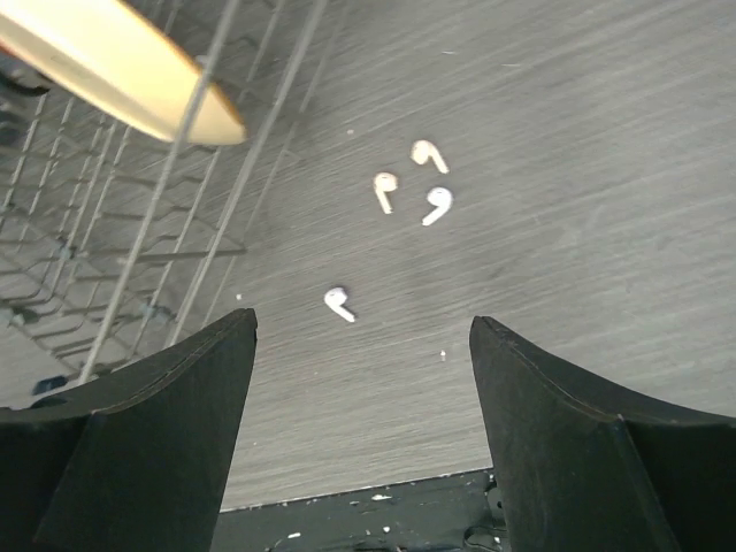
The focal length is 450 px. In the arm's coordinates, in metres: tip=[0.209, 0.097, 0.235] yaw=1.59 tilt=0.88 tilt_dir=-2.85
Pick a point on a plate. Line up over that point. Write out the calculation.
Plate: at (98, 48)
Where the gripper would land: (453, 288)
Gap right in the picture: about -0.148 m
Gap up in the picture: about 0.126 m
Picture right, in the arm's axes = (cos(yaw), sin(yaw)) = (cos(1.59), sin(1.59)) = (-0.019, 1.000)
Picture up, in the arm's axes = (-sin(yaw), cos(yaw)) = (-1.000, -0.019)
Move = gap right * picture right + gap up * picture up = -0.148 * (-0.019, 1.000) + 0.126 * (-1.000, -0.019) = (-0.123, -0.150) m
Goal = tip + move = (0.209, 0.097) + (-0.123, -0.150) = (0.086, -0.053) m
Distance to move = sqrt((-0.123)^2 + (-0.150)^2) = 0.194 m
Lined up before moving (within 0.02 m)? 0.194 >= 0.02, so no
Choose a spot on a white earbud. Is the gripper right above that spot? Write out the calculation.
White earbud: at (441, 196)
Where the gripper would land: (453, 288)
Gap right in the picture: about -0.010 m
Gap up in the picture: about 0.073 m
Picture right, in the arm's axes = (cos(yaw), sin(yaw)) = (cos(1.59), sin(1.59)) = (-0.019, 1.000)
Picture up, in the arm's axes = (-sin(yaw), cos(yaw)) = (-1.000, -0.019)
Move = gap right * picture right + gap up * picture up = -0.010 * (-0.019, 1.000) + 0.073 * (-1.000, -0.019) = (-0.073, -0.011) m
Goal = tip + move = (0.209, 0.097) + (-0.073, -0.011) = (0.136, 0.086) m
Distance to move = sqrt((-0.073)^2 + (-0.011)^2) = 0.074 m
Lined up (within 0.02 m)? 0.074 >= 0.02, so no
